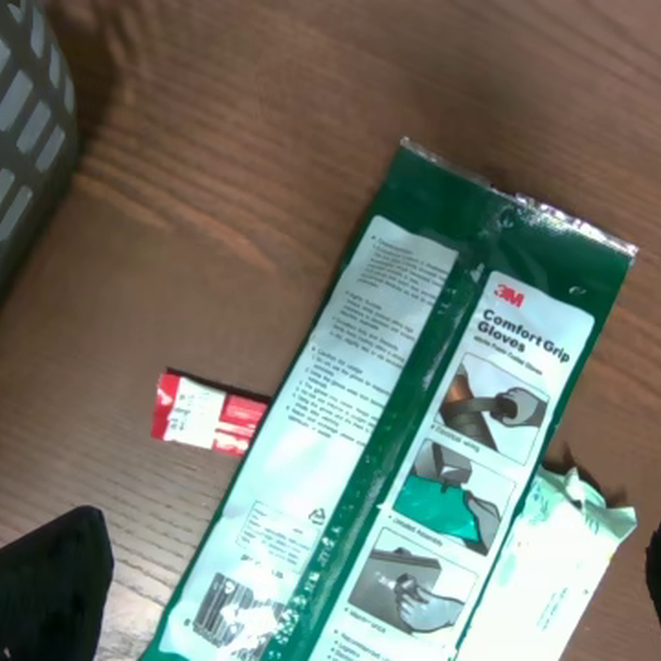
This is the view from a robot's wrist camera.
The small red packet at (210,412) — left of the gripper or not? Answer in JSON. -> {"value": true}
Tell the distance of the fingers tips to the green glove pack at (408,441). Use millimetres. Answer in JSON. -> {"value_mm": 201}
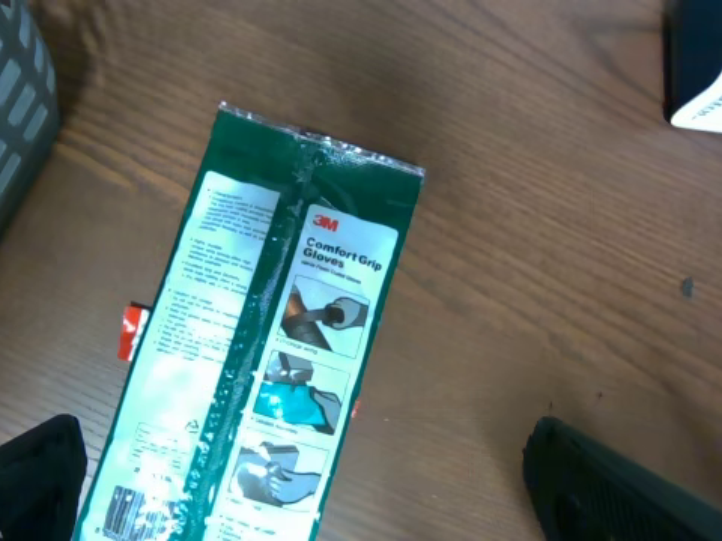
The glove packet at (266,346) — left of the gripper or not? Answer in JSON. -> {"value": true}
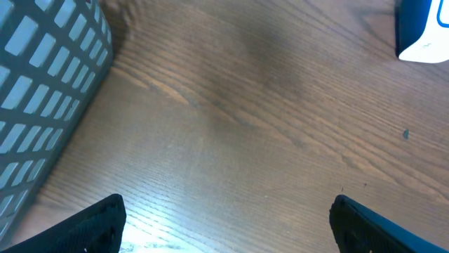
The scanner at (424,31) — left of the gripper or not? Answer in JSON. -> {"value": false}
